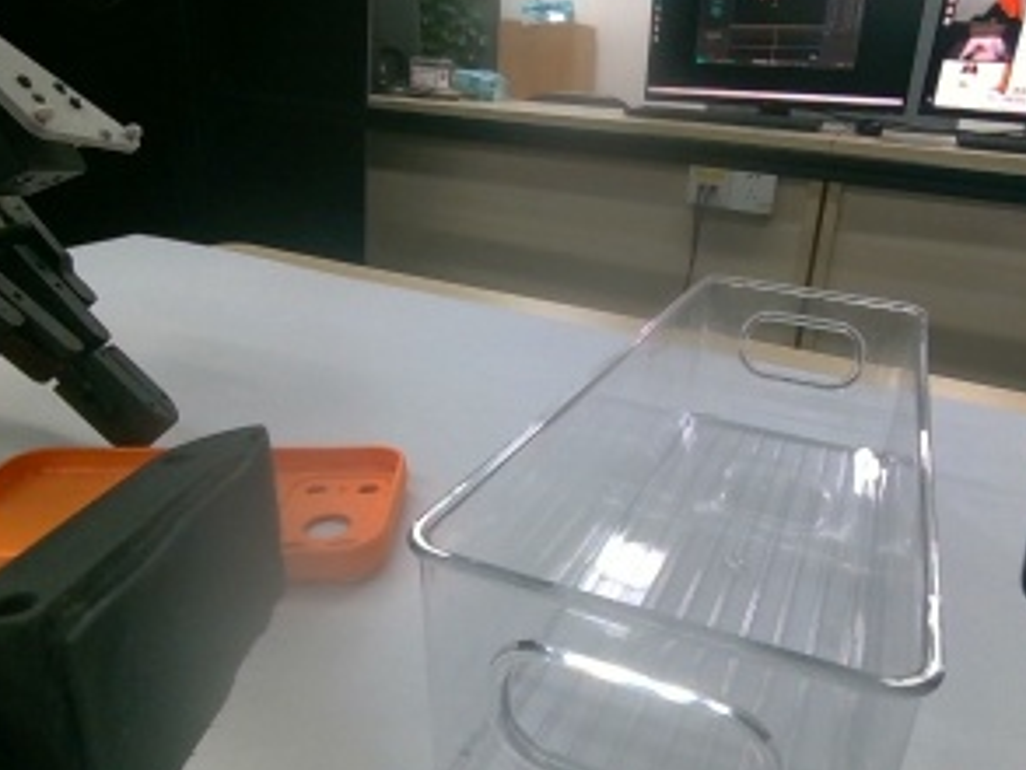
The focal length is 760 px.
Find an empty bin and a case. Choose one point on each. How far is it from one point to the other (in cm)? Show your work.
Empty bin: pixel (684, 488), depth ≈ 32.0 cm
Case: pixel (341, 505), depth ≈ 29.1 cm
Difference in the image plane ≈ 13.5 cm
Depth difference = 32.0 − 29.1 = 2.9 cm
Total distance = √(difference in the image plane² + depth difference²) = √(13.5² + 2.9²) = 13.8 cm
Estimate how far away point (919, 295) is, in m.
1.466
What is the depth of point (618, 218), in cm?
160.7
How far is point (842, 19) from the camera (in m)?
1.643
